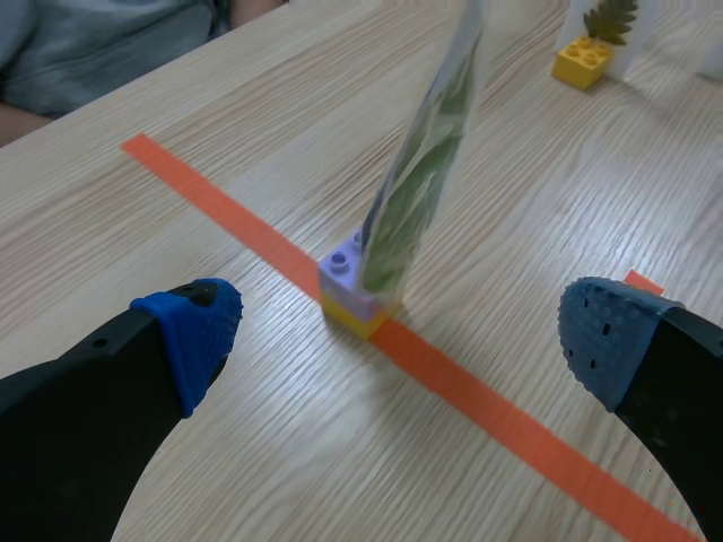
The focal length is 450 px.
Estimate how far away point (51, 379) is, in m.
0.064
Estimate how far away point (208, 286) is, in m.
0.104
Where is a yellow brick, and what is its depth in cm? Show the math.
Position in the image: (581, 62)
Opposite edges: (573, 84), (591, 39)
Size in pixels = sqrt((591 - 573)^2 + (84 - 39)^2) = 48 px
Actual size ≈ 3.7 cm
Distance from the camera = focal length * actual size / size in pixels = 450 * 3.7 / 48 = 34.7 cm
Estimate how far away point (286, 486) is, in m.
0.192
